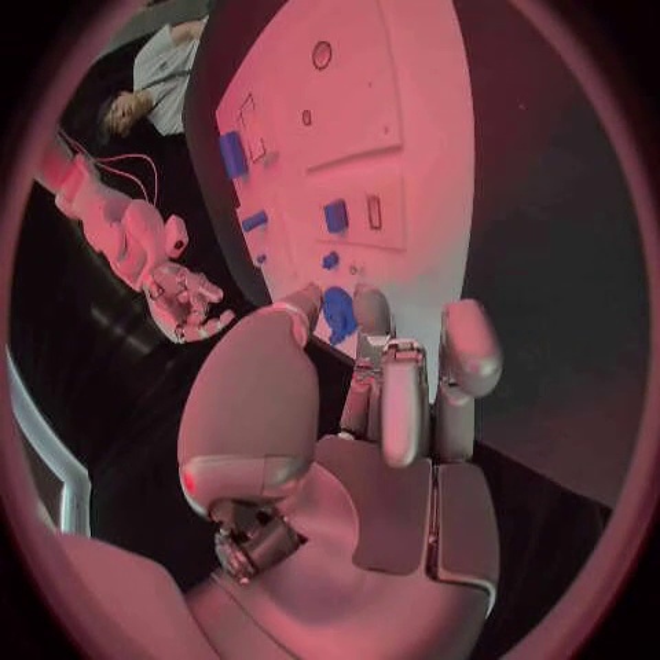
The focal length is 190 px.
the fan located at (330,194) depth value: Not in frame
